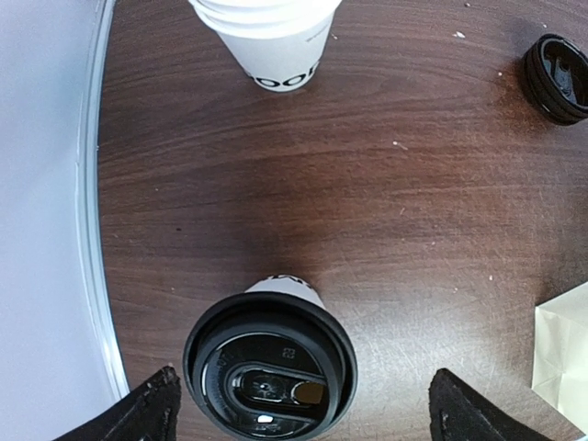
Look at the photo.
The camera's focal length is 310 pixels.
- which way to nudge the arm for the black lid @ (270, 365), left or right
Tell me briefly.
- It's left for the black lid @ (270, 365).
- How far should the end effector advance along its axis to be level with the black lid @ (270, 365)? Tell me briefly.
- 2.9 cm from the fingertips.
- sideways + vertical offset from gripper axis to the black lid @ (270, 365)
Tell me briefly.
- Go 1.5 cm left and 2.1 cm down.
